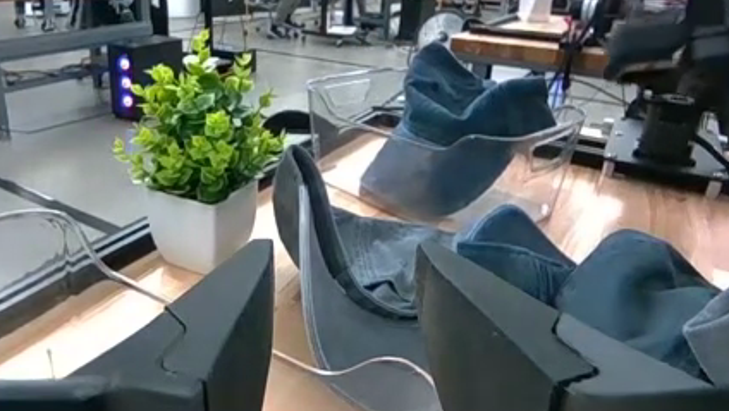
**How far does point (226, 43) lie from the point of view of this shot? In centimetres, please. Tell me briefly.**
Point (226, 43) is at a depth of 520.4 cm.

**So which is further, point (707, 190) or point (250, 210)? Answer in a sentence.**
Given point (707, 190) and point (250, 210), the farther one from the lens is point (707, 190).

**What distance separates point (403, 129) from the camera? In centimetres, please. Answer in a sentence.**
From the viewpoint of this photo, point (403, 129) is 59.4 cm away.

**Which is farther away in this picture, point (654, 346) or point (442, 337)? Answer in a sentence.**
Out of point (654, 346) and point (442, 337), the one further from the camera is point (654, 346).

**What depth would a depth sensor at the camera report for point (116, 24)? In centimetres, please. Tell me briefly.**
The depth at point (116, 24) is 346.3 cm.

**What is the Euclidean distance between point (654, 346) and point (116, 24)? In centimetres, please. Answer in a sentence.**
In the real scene, point (654, 346) and point (116, 24) are separated by 385.4 cm, point to point.

